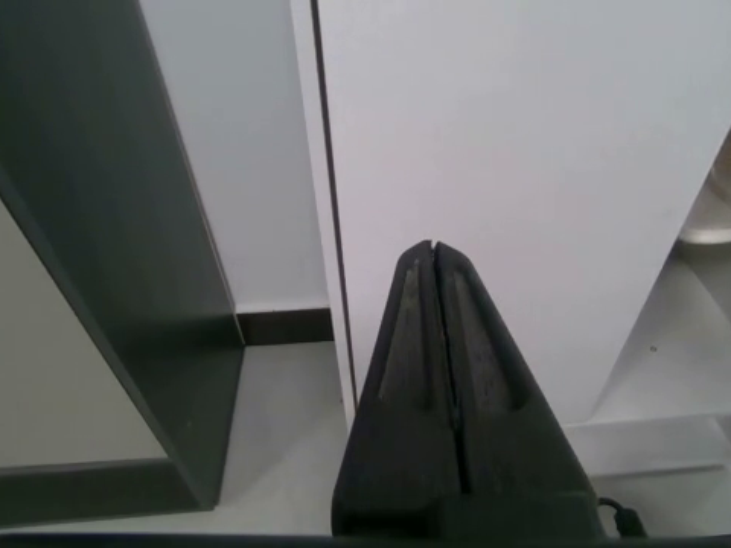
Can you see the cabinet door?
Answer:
Yes.
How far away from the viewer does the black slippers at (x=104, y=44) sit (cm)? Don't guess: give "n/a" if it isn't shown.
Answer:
n/a
